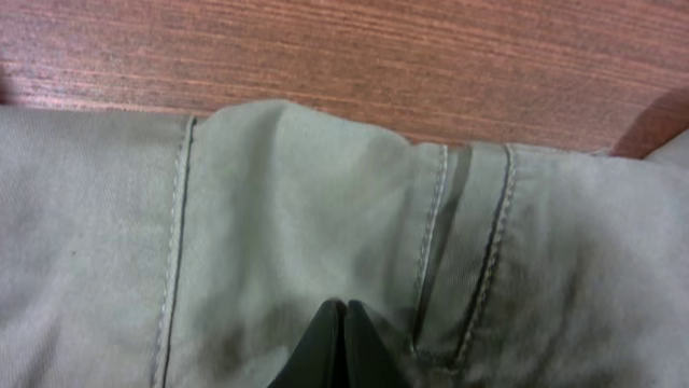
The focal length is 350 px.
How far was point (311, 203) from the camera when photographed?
0.102 metres

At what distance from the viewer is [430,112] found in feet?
0.378

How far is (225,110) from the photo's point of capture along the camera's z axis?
101mm

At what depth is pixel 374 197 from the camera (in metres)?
0.105

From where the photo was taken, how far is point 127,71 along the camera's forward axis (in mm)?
97

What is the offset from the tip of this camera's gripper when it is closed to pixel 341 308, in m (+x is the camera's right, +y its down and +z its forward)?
(0.000, -0.004, -0.004)

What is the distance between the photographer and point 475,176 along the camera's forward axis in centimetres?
11.1

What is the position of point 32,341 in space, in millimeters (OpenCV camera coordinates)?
(-79, 37, 88)

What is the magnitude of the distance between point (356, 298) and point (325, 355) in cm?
3.9

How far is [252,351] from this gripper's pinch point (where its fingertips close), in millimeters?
27

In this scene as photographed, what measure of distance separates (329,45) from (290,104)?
2.4 centimetres

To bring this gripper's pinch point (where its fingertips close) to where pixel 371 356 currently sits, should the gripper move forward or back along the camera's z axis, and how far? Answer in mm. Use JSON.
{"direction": "back", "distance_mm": 31}

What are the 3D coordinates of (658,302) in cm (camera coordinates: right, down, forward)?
(10.8, 3.7, 12.0)

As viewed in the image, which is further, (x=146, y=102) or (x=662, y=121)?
(x=662, y=121)

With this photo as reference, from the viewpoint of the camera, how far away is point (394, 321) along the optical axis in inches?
4.17

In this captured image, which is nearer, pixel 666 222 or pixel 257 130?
pixel 257 130

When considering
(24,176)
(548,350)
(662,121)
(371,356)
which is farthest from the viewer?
(662,121)

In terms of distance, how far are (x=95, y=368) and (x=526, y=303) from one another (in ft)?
0.411

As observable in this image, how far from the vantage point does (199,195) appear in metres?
0.096

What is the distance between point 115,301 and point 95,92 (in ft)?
0.186

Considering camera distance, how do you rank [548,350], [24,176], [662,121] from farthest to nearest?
[662,121] > [548,350] > [24,176]

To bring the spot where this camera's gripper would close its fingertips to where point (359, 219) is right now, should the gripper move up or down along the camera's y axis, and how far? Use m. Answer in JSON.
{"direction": "up", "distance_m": 0.026}

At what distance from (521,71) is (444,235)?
0.068 meters

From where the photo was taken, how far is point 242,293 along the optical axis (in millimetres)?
97

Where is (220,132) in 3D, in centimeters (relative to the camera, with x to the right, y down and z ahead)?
(-3.5, -1.8, 9.8)
